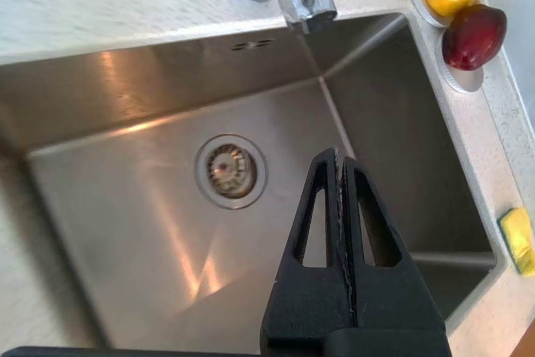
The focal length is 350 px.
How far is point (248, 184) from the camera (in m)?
0.546
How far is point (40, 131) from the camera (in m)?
0.369
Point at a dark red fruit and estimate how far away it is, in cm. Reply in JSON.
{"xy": [474, 33], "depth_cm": 47.6}
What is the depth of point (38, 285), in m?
0.216
